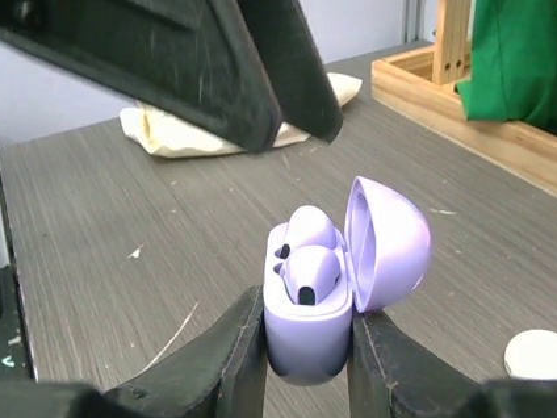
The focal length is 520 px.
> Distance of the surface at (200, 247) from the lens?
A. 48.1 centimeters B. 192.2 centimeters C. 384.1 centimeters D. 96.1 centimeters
A
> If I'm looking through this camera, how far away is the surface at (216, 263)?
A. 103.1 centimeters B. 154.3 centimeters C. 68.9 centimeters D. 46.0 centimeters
D
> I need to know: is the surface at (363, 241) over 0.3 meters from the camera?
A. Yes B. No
B
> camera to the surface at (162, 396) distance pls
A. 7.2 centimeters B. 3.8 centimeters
A
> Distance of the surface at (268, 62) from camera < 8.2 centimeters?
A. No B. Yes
A
